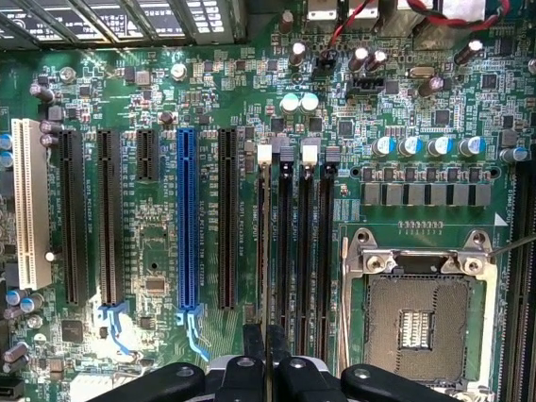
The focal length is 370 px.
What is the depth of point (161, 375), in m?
0.10
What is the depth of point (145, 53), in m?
0.18
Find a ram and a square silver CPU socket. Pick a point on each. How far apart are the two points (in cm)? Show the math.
Ram: pixel (261, 245), depth: about 18.8 cm
Square silver CPU socket: pixel (418, 326), depth: about 18.6 cm
Gap in the image plane: about 8.9 cm
Depth gap = 18.8 - 18.6 = 0.2 cm
Distance = sqrt(gap in the image plane^2 + depth gap^2) = sqrt(8.9^2 + 0.2^2) = 8.9 cm
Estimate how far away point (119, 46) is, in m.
0.19
